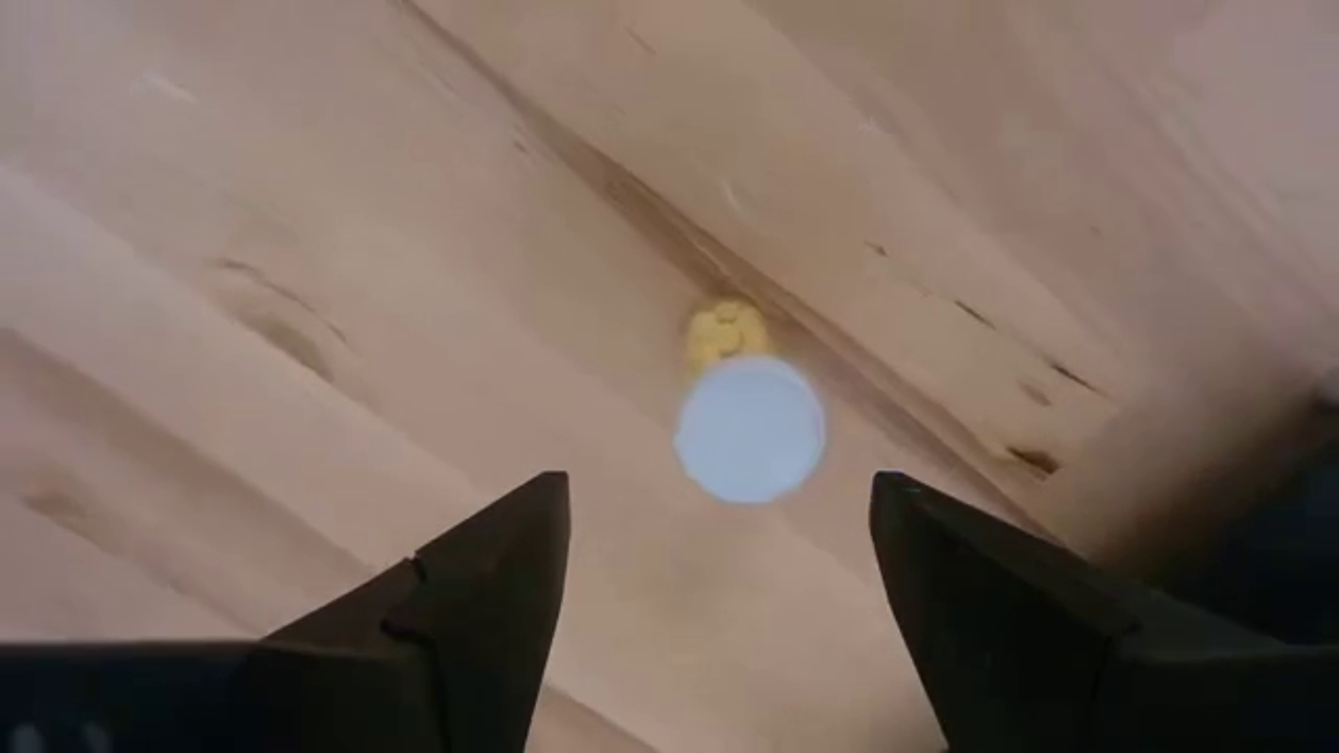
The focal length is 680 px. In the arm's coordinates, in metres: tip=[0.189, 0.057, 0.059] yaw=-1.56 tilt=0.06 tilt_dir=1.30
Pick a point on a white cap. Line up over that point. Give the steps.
White cap: at (750, 438)
Going straight down, the gripper lands at: (725, 467)
Error right in the image ≈ 0.004 m
Error up in the image ≈ 0.006 m
Image right, in the arm's axes = (cos(yaw), sin(yaw)) = (cos(-1.56), sin(-1.56)) = (0.011, -1.000)
Image up, in the arm's axes = (-sin(yaw), cos(yaw)) = (1.000, 0.011)
Move = error right * image right + error up * image up = 0.004 * (0.011, -1.000) + 0.006 * (1.000, 0.011) = (0.006, -0.004) m
Goal = tip + move = (0.189, 0.057) + (0.006, -0.004) = (0.195, 0.053) m
Distance to move = sqrt(0.006^2 + (-0.004)^2) = 0.007 m
Lined up before moving (within 0.02 m)? 0.007 < 0.02, so yes
